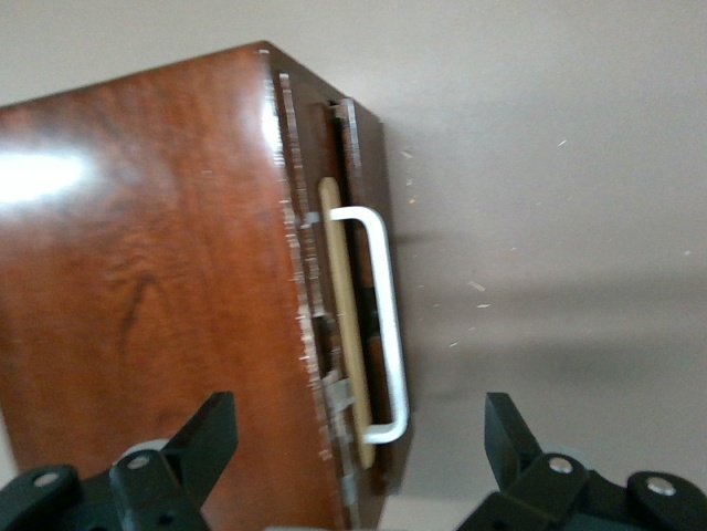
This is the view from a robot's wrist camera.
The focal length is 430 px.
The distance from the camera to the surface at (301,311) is 239mm.
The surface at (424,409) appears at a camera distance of 457mm.
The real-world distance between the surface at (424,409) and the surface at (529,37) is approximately 370mm.
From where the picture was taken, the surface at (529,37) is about 368mm away.
